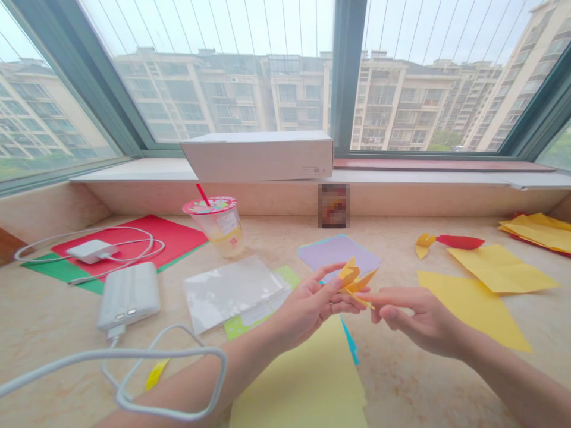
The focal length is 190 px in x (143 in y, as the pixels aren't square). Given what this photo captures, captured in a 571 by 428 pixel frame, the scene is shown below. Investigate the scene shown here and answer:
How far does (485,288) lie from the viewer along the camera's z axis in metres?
0.29

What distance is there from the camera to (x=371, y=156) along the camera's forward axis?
0.69 metres

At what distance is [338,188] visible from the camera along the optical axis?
1.679 feet

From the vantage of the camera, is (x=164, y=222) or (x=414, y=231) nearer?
(x=414, y=231)

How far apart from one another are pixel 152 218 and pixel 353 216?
66.3 centimetres

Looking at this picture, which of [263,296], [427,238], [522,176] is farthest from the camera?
[522,176]

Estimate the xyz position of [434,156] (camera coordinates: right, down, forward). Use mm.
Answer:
(592, -304, 634)

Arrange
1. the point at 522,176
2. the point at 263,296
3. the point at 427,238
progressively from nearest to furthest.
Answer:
the point at 263,296 → the point at 427,238 → the point at 522,176

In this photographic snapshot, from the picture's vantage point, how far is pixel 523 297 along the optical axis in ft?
0.87

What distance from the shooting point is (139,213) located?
2.416ft

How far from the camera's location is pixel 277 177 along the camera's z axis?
553 mm

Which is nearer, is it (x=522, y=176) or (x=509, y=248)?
(x=509, y=248)

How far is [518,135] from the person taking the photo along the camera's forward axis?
1.839 feet

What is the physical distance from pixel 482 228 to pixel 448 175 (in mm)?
248

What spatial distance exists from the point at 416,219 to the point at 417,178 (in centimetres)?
18.2

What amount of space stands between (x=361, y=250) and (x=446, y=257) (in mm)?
203

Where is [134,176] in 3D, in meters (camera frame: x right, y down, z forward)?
(-0.425, -0.146, 0.660)

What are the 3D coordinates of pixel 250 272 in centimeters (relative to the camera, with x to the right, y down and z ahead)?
(-6.9, 16.1, 42.6)

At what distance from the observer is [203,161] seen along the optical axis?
1.917 ft

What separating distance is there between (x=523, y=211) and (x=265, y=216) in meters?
0.88

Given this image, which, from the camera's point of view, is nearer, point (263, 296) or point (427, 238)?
point (263, 296)

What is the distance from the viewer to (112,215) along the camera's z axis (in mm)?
766

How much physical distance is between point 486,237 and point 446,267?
0.23 meters
